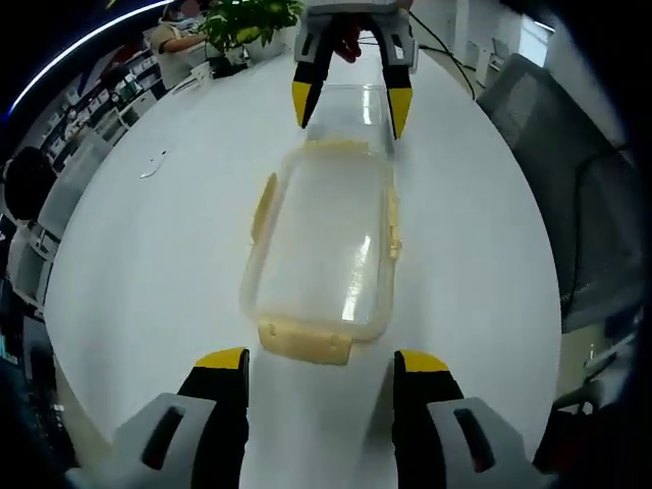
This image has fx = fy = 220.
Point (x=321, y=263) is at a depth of 16.3 cm.
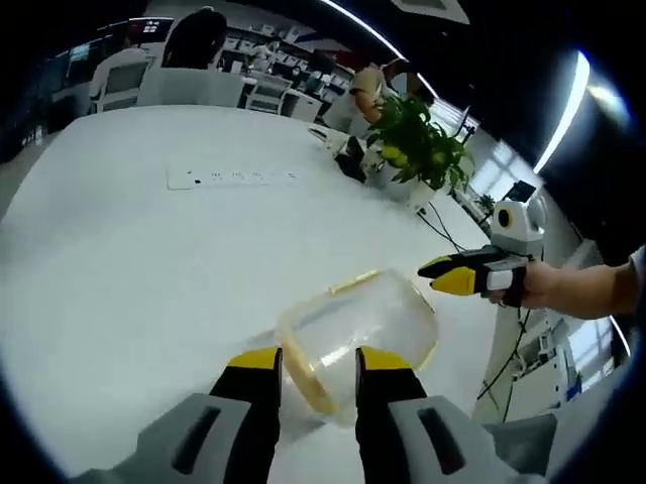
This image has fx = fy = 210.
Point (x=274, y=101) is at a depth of 238.7 cm.
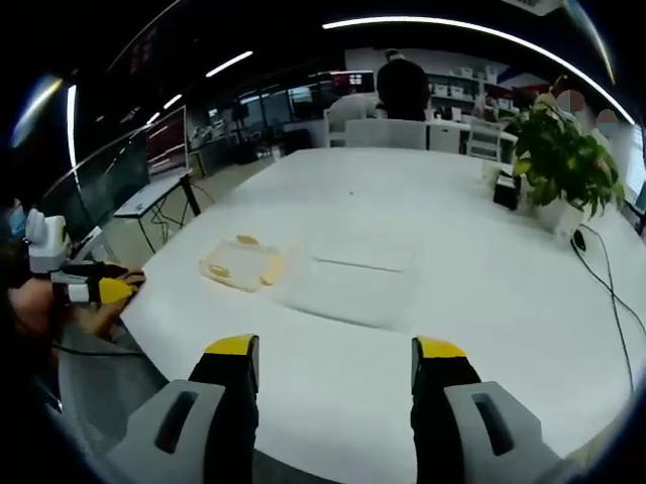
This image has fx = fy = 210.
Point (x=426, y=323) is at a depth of 25.2 cm.
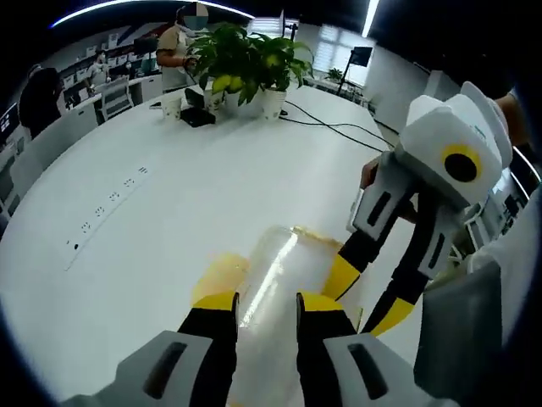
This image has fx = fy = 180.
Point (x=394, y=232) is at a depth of 29.2 cm.
